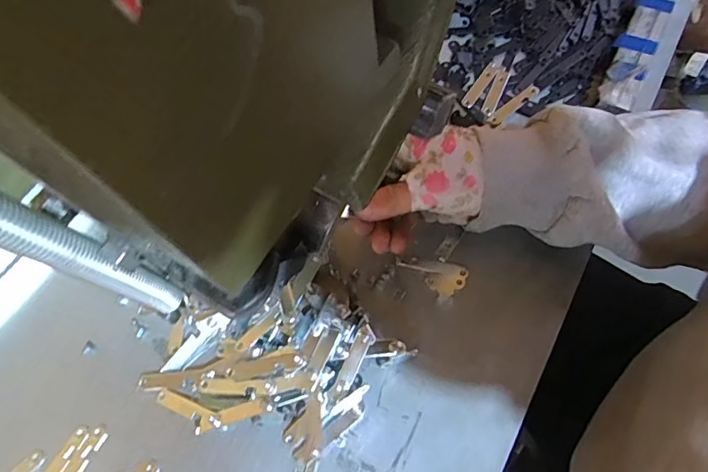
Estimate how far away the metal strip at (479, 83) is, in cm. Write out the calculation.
Edges: (497, 64), (464, 107)
Actual size ≈ 4.9 cm
Size in the image = √((497 - 464)² + (107 - 64)²) = 54 px
Focal length ≈ 490 px
Depth = focal length · actual size / size in the image = 490 · 4.9 / 54 = 44.5 cm
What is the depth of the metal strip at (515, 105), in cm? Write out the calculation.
Edges: (490, 125), (534, 85)
Actual size ≈ 5.2 cm
Size in the image = √((534 - 490)² + (125 - 85)²) = 59 px
Depth = focal length · actual size / size in the image = 490 · 5.2 / 59 = 43.2 cm
